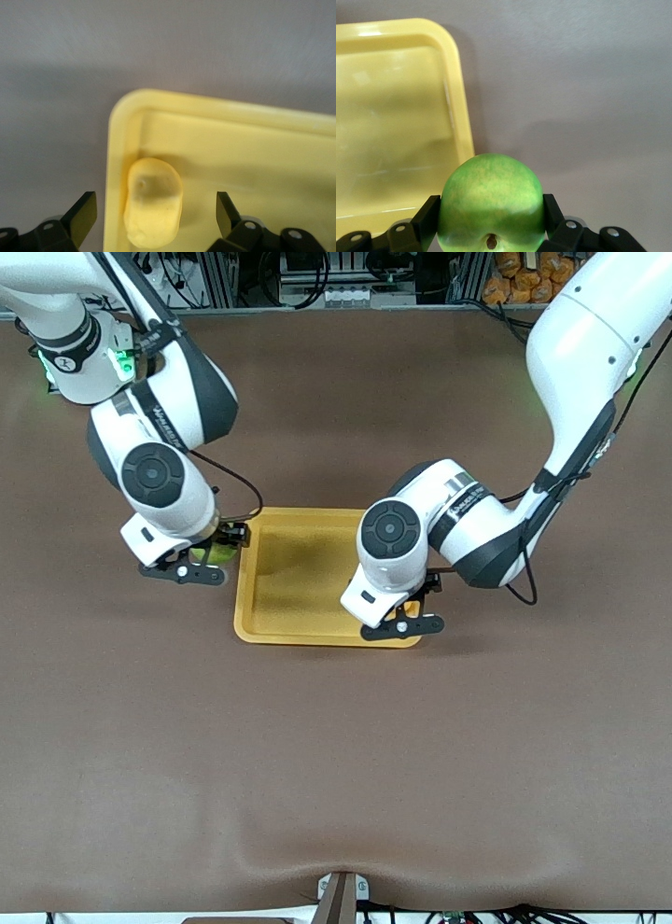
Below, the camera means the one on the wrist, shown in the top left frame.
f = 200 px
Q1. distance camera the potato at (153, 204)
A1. I'd say 19.6 cm.

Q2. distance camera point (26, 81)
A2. I'd say 21.1 cm.

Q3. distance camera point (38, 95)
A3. I'd say 21.5 cm.

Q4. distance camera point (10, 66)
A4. I'd say 20.9 cm.

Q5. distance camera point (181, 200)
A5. I'd say 21.1 cm.

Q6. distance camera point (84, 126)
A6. I'd say 21.9 cm.

